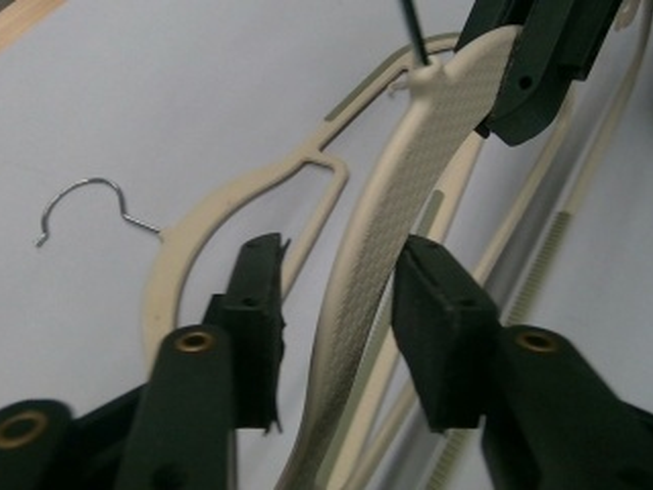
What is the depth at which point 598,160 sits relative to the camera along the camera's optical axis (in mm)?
236

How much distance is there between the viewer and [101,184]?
0.818 ft

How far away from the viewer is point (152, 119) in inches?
10.86

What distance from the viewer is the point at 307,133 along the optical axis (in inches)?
10.20

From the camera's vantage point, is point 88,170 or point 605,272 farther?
point 88,170

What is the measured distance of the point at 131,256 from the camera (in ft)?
0.730

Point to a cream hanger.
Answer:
[390, 192]

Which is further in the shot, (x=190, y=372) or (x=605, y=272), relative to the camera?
(x=605, y=272)

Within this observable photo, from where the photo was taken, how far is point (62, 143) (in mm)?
270

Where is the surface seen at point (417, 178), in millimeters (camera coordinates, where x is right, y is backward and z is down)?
(17, -88, -13)

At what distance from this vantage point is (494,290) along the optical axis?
0.662 feet

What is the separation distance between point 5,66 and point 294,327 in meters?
0.312

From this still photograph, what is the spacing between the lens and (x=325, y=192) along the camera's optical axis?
0.234 meters

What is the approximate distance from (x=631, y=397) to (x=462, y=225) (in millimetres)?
95

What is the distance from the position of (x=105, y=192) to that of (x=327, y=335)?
0.211 m

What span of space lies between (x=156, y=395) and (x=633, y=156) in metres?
0.259

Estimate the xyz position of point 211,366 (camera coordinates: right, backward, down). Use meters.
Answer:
(-0.017, -0.066, 0.018)
